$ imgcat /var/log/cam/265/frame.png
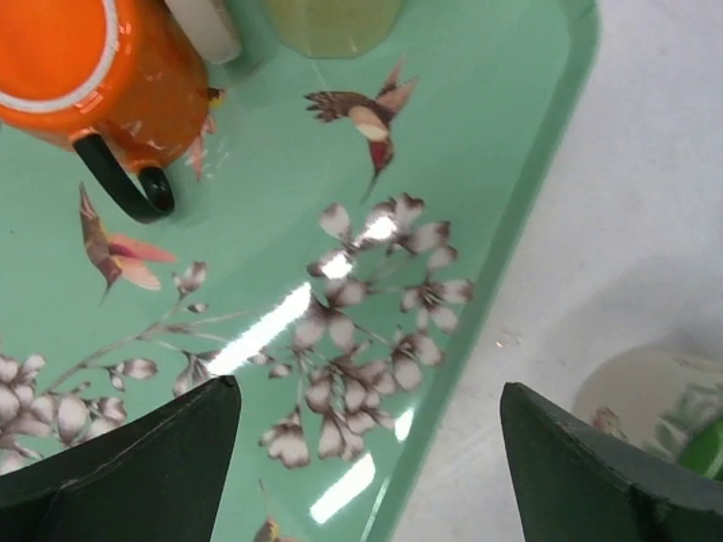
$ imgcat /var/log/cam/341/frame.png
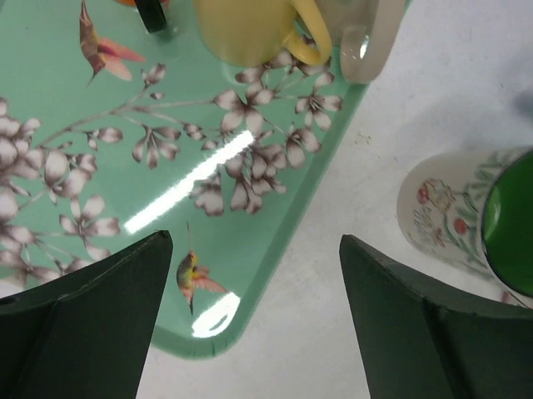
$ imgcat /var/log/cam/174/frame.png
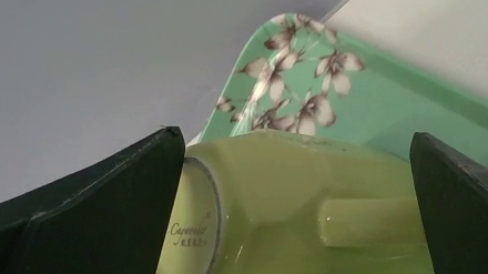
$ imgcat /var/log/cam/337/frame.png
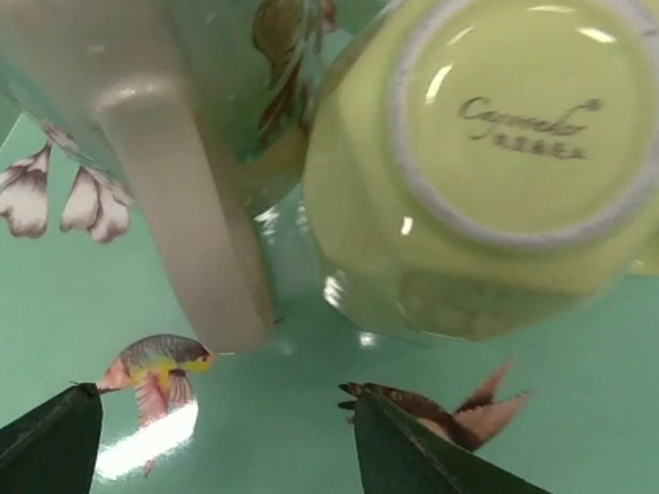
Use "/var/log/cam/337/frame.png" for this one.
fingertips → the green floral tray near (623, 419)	14.4 cm.
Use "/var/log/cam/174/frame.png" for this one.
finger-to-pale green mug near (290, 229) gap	3.3 cm.
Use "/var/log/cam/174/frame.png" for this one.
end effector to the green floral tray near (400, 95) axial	6.3 cm.
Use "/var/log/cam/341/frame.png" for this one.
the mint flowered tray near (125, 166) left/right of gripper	Left.
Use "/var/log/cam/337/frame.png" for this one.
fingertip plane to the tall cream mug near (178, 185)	2.2 cm.
